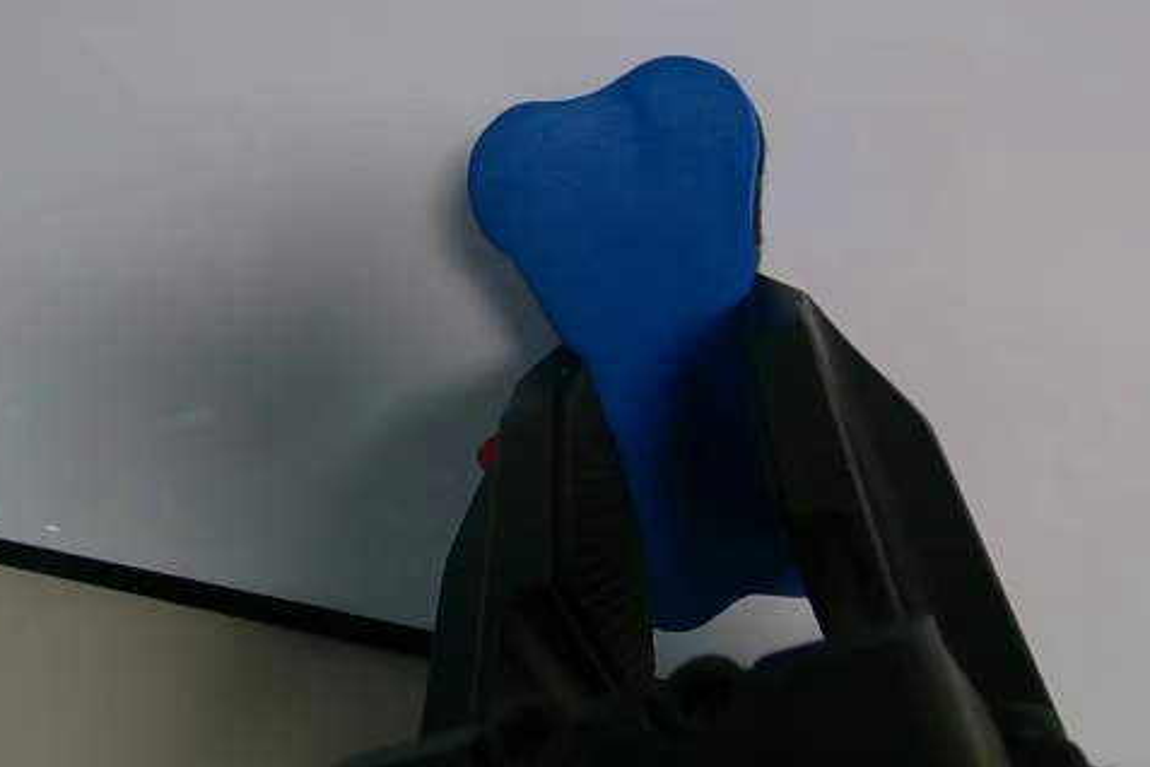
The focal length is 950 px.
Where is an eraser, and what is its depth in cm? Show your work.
Pixel: (623, 206)
Endpoints: (591, 93), (760, 591)
Size in pixels = sqrt((760 - 591)^2 + (591 - 93)^2) = 526 px
Real size ≈ 7.4 cm
Distance from the camera = focal length * real size / size in pixels = 950 * 7.4 / 526 = 13.4 cm
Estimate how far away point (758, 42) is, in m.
0.15
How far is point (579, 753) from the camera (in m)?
0.07
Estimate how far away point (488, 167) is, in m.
0.13
